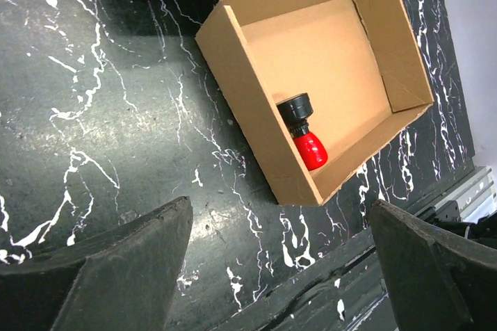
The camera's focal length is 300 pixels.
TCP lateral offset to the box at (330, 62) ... right: 5.9cm
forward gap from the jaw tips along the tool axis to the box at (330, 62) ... 26.2cm
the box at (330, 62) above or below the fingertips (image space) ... above
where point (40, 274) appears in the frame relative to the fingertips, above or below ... below
